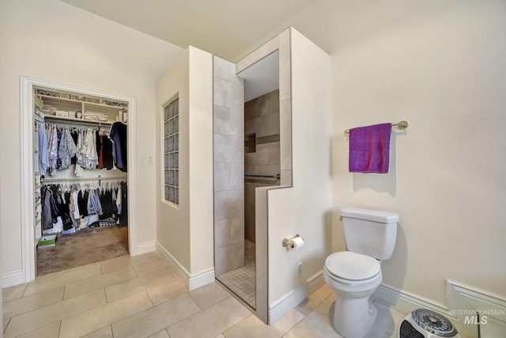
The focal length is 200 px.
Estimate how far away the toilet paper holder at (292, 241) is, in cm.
155.5
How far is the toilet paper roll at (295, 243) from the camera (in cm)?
154.2
